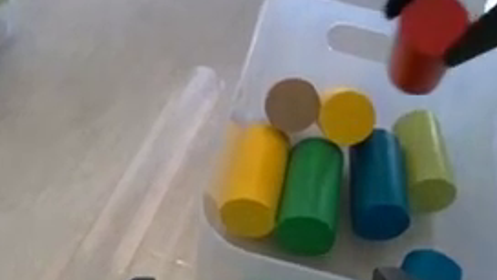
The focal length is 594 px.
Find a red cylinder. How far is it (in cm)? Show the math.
Location: (428, 37)
Edge pixels: (397, 27), (446, 52)
Apparent size = √((446 - 397)² + (52 - 27)²) = 55 px
Real size ≈ 2.3 cm
Distance from the camera = focal length × real size / apparent size = 594 × 2.3 / 55 = 24.8 cm
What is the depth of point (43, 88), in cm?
38.7
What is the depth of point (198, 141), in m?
0.371
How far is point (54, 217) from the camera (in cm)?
32.0
